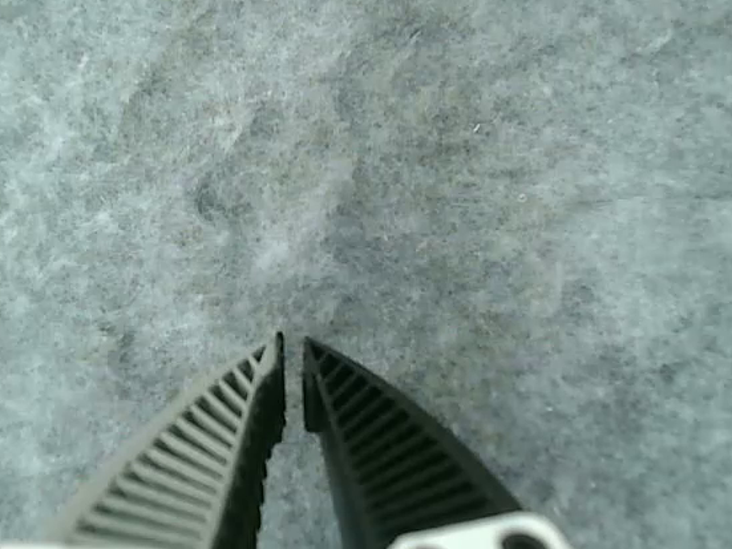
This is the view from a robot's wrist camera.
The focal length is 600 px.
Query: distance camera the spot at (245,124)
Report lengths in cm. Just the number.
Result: 15.4
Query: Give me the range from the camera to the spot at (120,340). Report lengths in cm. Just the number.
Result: 14.1
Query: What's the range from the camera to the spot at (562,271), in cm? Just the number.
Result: 14.6
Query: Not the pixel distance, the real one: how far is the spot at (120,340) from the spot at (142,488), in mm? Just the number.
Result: 62
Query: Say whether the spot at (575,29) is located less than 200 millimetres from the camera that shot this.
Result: Yes.
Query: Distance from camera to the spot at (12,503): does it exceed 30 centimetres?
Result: No.
